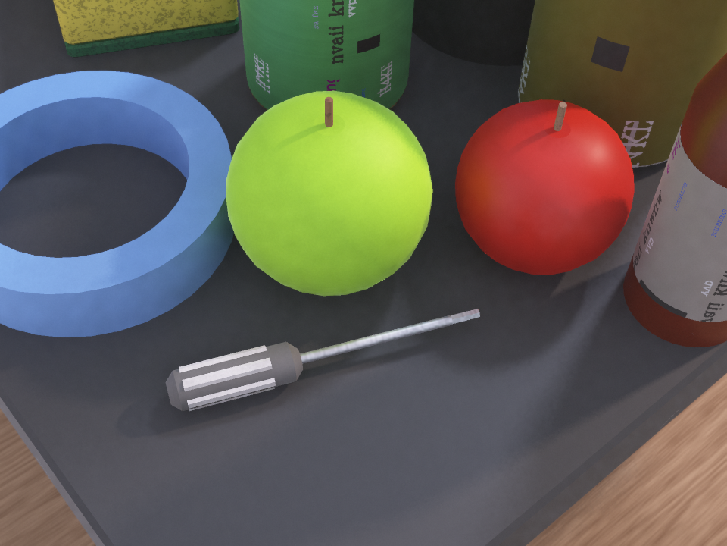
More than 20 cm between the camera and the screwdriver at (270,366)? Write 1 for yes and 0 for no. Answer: 1
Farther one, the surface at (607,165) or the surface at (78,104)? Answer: I'd go with the surface at (78,104).
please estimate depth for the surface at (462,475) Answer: That's 30.8 cm.
